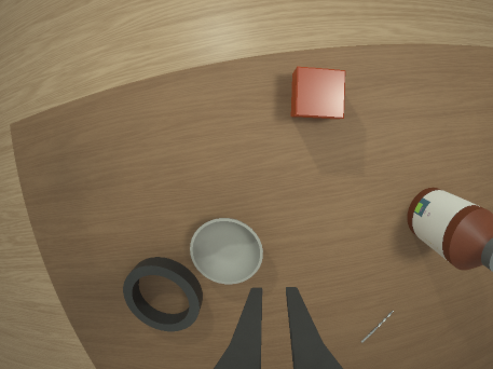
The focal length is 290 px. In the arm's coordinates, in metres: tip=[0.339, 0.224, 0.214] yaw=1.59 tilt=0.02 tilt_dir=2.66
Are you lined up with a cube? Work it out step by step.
Cube: at (318, 93)
Where the gripper would land: (268, 208)
Error right in the picture: about 0.045 m
Error up in the picture: about 0.121 m
Picture right, in the arm's axes = (cos(yaw), sin(yaw)) = (cos(1.59), sin(1.59)) = (-0.019, 1.000)
Picture up, in the arm's axes = (-sin(yaw), cos(yaw)) = (-1.000, -0.019)
Move = error right * picture right + error up * picture up = 0.045 * (-0.019, 1.000) + 0.121 * (-1.000, -0.019) = (-0.122, 0.043) m
Goal = tip + move = (0.339, 0.224) + (-0.122, 0.043) = (0.217, 0.267) m
Distance to move = sqrt((-0.122)^2 + 0.043^2) = 0.129 m
Lined up (within 0.02 m)? 0.129 >= 0.02, so no
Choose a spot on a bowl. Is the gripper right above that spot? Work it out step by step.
Bowl: at (227, 250)
Where the gripper would land: (268, 208)
Error right in the picture: about -0.049 m
Error up in the picture: about -0.051 m
Picture right, in the arm's axes = (cos(yaw), sin(yaw)) = (cos(1.59), sin(1.59)) = (-0.019, 1.000)
Picture up, in the arm's axes = (-sin(yaw), cos(yaw)) = (-1.000, -0.019)
Move = error right * picture right + error up * picture up = -0.049 * (-0.019, 1.000) + (-0.051) * (-1.000, -0.019) = (0.052, -0.048) m
Goal = tip + move = (0.339, 0.224) + (0.052, -0.048) = (0.391, 0.176) m
Distance to move = sqrt(0.052^2 + (-0.048)^2) = 0.071 m
Lined up (within 0.02 m)? 0.071 >= 0.02, so no
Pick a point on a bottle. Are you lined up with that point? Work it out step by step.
Bottle: at (457, 230)
Where the gripper would land: (268, 208)
Error right in the picture: about 0.176 m
Error up in the picture: about 0.001 m
Picture right, in the arm's axes = (cos(yaw), sin(yaw)) = (cos(1.59), sin(1.59)) = (-0.019, 1.000)
Picture up, in the arm's axes = (-sin(yaw), cos(yaw)) = (-1.000, -0.019)
Move = error right * picture right + error up * picture up = 0.176 * (-0.019, 1.000) + 0.001 * (-1.000, -0.019) = (-0.004, 0.176) m
Goal = tip + move = (0.339, 0.224) + (-0.004, 0.176) = (0.335, 0.400) m
Distance to move = sqrt((-0.004)^2 + 0.176^2) = 0.176 m
Lined up (within 0.02 m)? 0.176 >= 0.02, so no
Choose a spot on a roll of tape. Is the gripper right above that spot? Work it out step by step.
Roll of tape: at (150, 312)
Where the gripper would land: (268, 208)
Error right in the picture: about -0.159 m
Error up in the picture: about -0.146 m
Picture right, in the arm's axes = (cos(yaw), sin(yaw)) = (cos(1.59), sin(1.59)) = (-0.019, 1.000)
Picture up, in the arm's axes = (-sin(yaw), cos(yaw)) = (-1.000, -0.019)
Move = error right * picture right + error up * picture up = -0.159 * (-0.019, 1.000) + (-0.146) * (-1.000, -0.019) = (0.149, -0.156) m
Goal = tip + move = (0.339, 0.224) + (0.149, -0.156) = (0.488, 0.068) m
Distance to move = sqrt(0.149^2 + (-0.156)^2) = 0.216 m
Lined up (within 0.02 m)? 0.216 >= 0.02, so no
